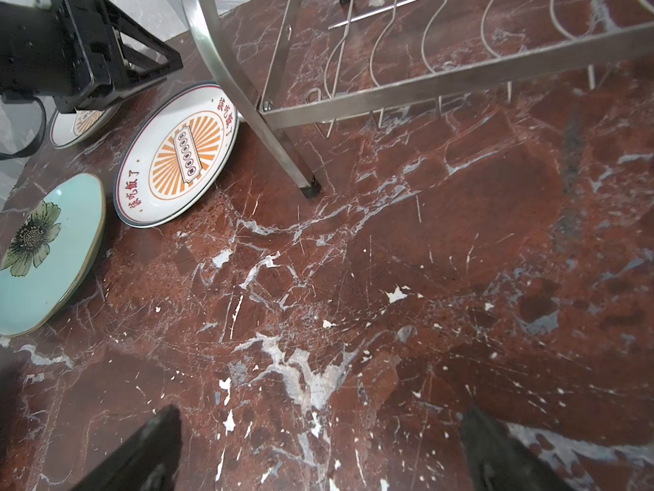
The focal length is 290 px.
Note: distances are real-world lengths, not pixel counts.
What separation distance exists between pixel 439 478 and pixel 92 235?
15.84 inches

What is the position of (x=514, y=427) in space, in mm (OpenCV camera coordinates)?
(93, 84, 146)

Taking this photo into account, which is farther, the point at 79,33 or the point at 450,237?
the point at 79,33

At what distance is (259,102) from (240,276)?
0.129 m

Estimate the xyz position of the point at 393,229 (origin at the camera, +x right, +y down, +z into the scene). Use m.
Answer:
(0.047, -0.010, 0.210)

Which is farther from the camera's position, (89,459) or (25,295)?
(25,295)

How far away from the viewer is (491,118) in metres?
0.213

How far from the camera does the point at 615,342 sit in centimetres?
14.5

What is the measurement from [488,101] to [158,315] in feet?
1.047

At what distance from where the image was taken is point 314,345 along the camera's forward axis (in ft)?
0.655

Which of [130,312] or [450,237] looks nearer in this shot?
[450,237]

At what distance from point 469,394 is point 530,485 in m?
0.101

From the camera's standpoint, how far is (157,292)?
0.277m

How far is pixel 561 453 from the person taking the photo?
0.137 metres

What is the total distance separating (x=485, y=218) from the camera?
189mm

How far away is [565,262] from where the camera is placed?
164 mm

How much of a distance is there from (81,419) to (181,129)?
0.301m

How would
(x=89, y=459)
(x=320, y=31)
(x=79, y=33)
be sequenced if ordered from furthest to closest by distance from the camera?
(x=320, y=31), (x=89, y=459), (x=79, y=33)

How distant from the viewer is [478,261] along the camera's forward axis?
0.181 metres

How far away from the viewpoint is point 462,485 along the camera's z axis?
0.145m

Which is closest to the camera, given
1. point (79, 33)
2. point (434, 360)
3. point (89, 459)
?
point (434, 360)

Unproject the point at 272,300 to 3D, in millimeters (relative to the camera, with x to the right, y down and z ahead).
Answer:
(-43, 40, 226)
